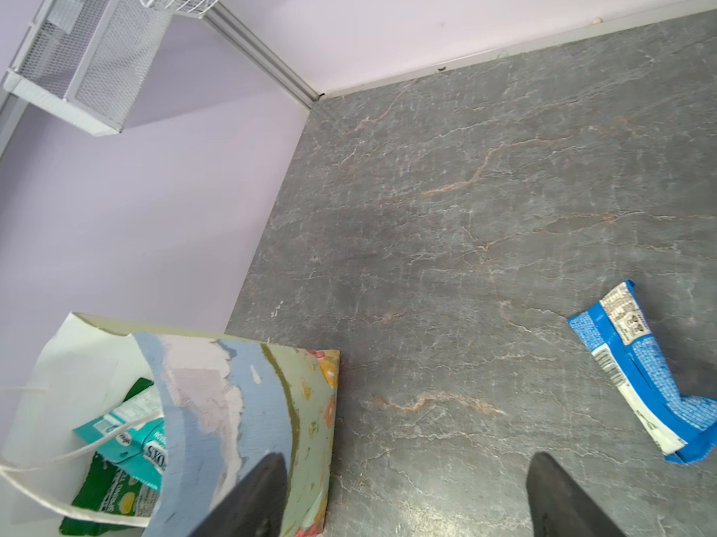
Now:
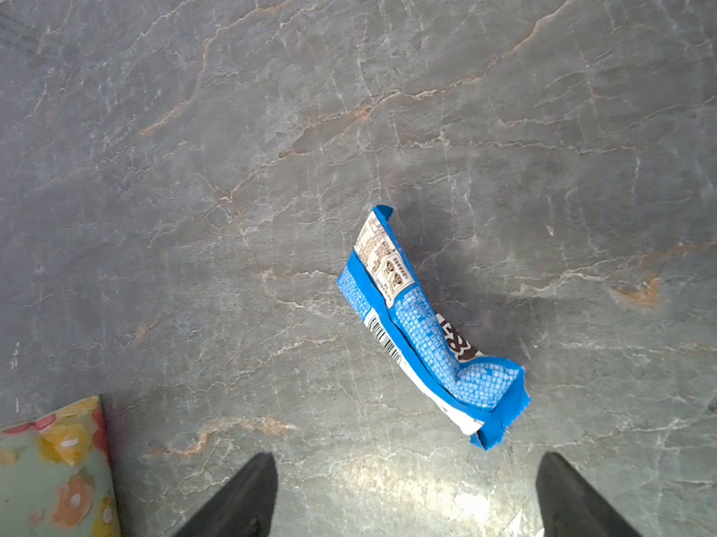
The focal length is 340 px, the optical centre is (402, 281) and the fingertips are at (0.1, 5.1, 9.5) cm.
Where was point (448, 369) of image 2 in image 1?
[676, 391]
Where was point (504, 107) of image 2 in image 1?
out of view
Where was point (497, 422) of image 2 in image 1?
[702, 444]
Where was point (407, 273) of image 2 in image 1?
[647, 326]
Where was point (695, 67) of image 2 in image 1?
out of view
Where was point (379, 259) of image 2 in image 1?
[625, 312]
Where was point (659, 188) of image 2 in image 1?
out of view
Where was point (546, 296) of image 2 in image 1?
out of view
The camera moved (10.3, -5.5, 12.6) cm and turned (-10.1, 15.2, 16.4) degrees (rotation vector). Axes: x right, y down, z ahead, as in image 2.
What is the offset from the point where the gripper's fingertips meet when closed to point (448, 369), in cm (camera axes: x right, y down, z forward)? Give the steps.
Same point in image 1: (676, 391)
Lens distortion: small
With the camera's turn undone = (676, 391) rotated by (10.1, -15.2, -16.4) degrees = (556, 261)
Parallax in x = 556 - 448 = 108 px
Pixels from centre = 556 - 402 = 154 px
Depth = (focal length · move right - pixels from centre · move ahead) / parallax = (340 · 10.3 - 154 · 12.6) / 108 = (3502 - 1940.4) / 108 = 1561.6 / 108 = 14.5 cm
Right of the camera ≈ 1.9 cm
Down from the camera ≈ 3.5 cm
Offset = (right, down, depth) - fingertips = (1.9, 3.5, 14.5) - (0.1, 5.1, 9.5) = (1.8, -1.6, 5.0) cm
Between the fingers? no
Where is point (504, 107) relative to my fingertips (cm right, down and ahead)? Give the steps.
Same point in image 1: out of view, so can't triangulate
Depth by eye ≈ 18.1 cm
Right of the camera ≈ 5.4 cm
Down from the camera ≈ -8.6 cm
Offset = (right, down, depth) - fingertips = (5.4, -8.6, 18.1) - (0.1, 5.1, 9.5) = (5.3, -13.7, 8.6) cm
Between the fingers? no
